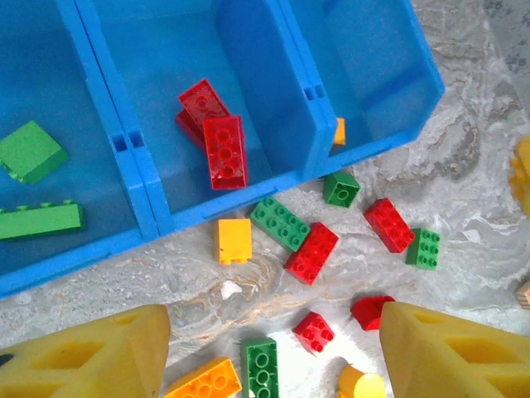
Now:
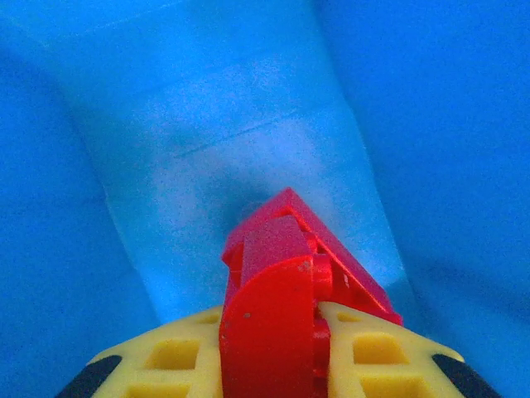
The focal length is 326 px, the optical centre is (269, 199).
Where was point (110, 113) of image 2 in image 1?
[130, 56]
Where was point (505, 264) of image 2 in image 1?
[283, 102]
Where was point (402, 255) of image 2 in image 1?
[261, 136]
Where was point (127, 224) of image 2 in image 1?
[133, 105]
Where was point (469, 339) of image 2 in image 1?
[283, 153]
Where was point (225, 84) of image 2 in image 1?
[184, 53]
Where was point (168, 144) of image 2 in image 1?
[156, 74]
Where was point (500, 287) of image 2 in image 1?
[283, 113]
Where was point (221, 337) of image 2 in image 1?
on the gripper
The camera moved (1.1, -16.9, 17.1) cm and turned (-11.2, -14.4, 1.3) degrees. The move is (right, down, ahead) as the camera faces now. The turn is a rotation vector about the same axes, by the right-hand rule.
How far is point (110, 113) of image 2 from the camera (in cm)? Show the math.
In image 1: (130, 56)
Lens distortion: small
With the camera's turn undone = (130, 56) rotated by (11.2, 14.4, -1.3) degrees = (206, -11)
Shift in y = -11 - 113 = -124 px
Pixels from centre = -11 - 199 = -210 px
Depth = (focal length * move down - pixels from centre * move ahead) / shift = (326 * (-16.9) - (-210) * 17.1) / (-124) = (-5509.4 - (-3591)) / (-124) = -1918.4 / (-124) = 15.5 cm
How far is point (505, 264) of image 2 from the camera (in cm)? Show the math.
In image 1: (283, 102)
Lens distortion: small
With the camera's turn undone = (283, 102) rotated by (11.2, 14.4, -1.3) degrees = (370, 19)
Shift in y = 19 - 264 = -245 px
Pixels from centre = 19 - 199 = -180 px
Depth = (focal length * move down - pixels from centre * move ahead) / shift = (326 * (-16.9) - (-180) * 17.1) / (-245) = (-5509.4 - (-3078)) / (-245) = -2431.4 / (-245) = 9.9 cm
